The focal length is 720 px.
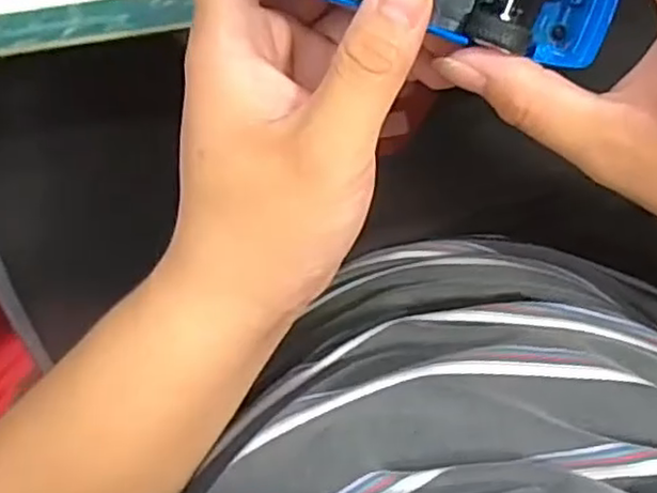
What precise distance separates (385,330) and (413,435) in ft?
0.19

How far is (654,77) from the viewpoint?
7.66 inches

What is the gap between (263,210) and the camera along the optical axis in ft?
0.71

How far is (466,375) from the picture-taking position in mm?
278

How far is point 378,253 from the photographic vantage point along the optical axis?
38.2 cm

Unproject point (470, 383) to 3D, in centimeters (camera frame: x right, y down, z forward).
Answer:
(5.5, 5.1, 27.5)

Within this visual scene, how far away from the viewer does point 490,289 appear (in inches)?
13.74

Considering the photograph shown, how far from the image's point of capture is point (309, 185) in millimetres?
211

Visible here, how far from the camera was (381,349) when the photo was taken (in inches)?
12.31

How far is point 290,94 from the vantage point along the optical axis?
22.3 centimetres

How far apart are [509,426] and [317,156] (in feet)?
0.41

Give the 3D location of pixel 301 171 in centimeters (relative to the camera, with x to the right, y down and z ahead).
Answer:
(-0.7, -2.2, 21.0)

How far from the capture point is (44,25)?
0.29 meters

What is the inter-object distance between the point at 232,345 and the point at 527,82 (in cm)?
12.8

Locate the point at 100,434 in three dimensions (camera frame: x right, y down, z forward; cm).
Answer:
(-7.7, 6.4, 26.9)
